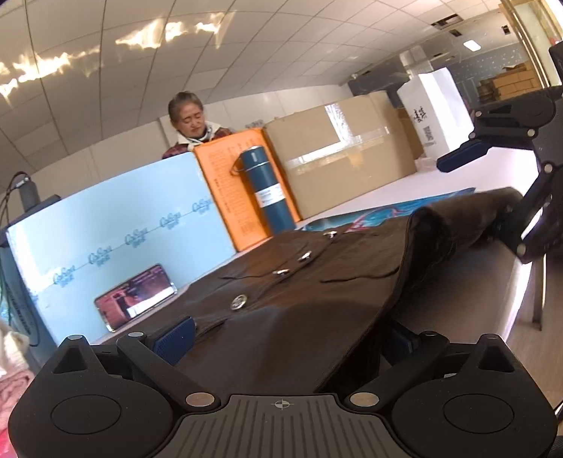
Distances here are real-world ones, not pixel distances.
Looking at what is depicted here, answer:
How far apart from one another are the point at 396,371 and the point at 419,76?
812 mm

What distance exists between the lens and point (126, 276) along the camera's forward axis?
50.1 cm

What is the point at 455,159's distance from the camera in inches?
8.63

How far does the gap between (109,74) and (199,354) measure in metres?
3.169

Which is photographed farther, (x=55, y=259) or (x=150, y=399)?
(x=55, y=259)

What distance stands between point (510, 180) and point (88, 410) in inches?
20.29

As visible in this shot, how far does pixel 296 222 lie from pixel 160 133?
416.3 cm

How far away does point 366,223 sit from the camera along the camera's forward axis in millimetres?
445

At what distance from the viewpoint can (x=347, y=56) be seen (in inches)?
170.59

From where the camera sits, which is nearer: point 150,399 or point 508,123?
point 150,399

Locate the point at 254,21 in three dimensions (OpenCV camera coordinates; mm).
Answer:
(-301, -2339, 2503)

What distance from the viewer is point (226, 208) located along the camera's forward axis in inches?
27.26

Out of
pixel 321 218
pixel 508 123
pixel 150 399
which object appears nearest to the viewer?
pixel 150 399

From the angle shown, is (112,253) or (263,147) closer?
(112,253)

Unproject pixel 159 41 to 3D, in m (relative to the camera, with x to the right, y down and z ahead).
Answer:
(-1.210, -1.890, 2.139)

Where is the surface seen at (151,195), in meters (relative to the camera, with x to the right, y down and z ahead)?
(-0.285, -0.077, 0.569)

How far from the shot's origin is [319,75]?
16.189 feet

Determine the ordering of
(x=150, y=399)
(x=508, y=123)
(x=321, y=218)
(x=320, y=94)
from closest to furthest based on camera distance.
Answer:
(x=150, y=399) → (x=508, y=123) → (x=321, y=218) → (x=320, y=94)

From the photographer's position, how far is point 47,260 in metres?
0.396

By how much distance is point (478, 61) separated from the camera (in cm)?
391.3

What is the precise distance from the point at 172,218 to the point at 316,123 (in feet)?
1.525

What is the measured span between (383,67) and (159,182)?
20.265 ft

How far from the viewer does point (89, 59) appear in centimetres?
177.6
